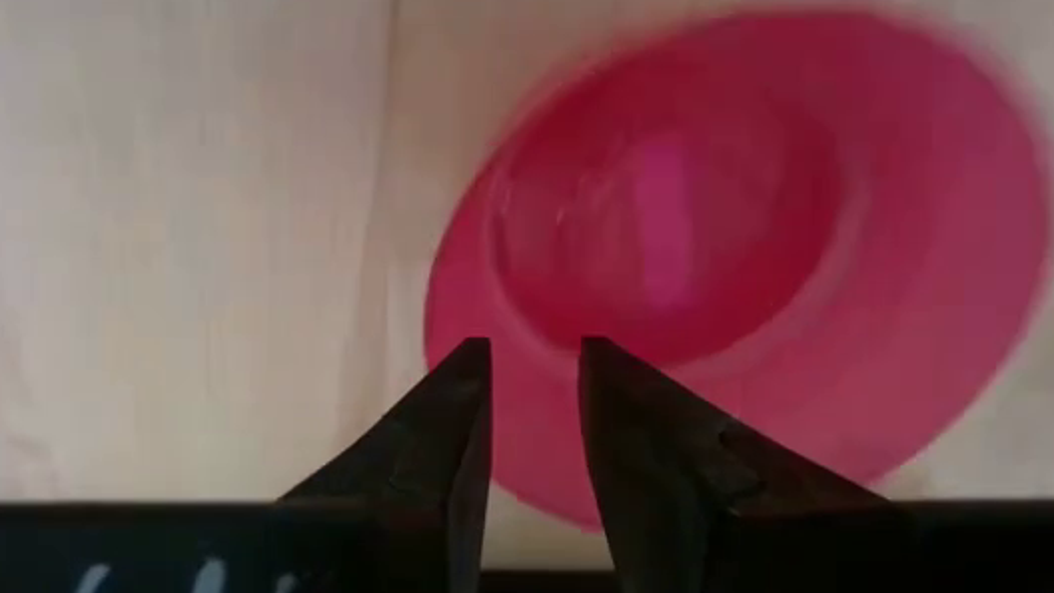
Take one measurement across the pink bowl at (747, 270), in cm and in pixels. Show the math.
Real size ≈ 16.8 cm
Edge pixels: (426, 309), (1051, 208)
Apparent size = √((1051 - 426)² + (309 - 208)²) = 633 px
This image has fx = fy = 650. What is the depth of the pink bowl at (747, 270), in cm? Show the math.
Distance from the camera = focal length × real size / apparent size = 650 × 16.8 / 633 = 17.3 cm
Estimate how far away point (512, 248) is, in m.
0.16
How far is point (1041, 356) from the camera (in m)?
0.20
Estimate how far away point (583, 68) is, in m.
0.14
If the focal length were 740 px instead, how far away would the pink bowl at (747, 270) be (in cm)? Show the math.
Distance from the camera = focal length × real size / apparent size = 740 × 16.8 / 633 = 19.6 cm
